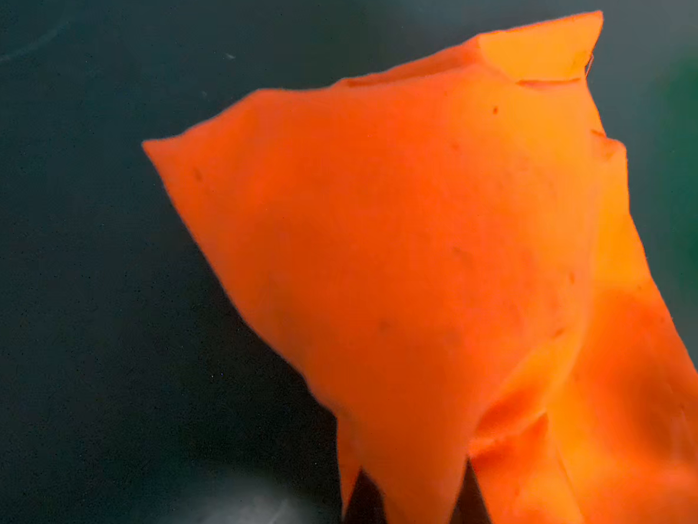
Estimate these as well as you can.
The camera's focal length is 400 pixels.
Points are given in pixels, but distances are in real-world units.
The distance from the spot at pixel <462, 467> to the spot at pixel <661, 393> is 127 mm.
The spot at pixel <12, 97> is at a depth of 115 mm.
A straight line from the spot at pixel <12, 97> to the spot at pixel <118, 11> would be 34 mm long.
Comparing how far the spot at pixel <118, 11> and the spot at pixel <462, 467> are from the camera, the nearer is the spot at pixel <462, 467>.
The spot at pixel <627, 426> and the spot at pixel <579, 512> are 39 mm apart.
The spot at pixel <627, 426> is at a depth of 140 mm.
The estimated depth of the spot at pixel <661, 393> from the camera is 144 mm.
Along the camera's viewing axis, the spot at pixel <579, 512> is 125 mm out.
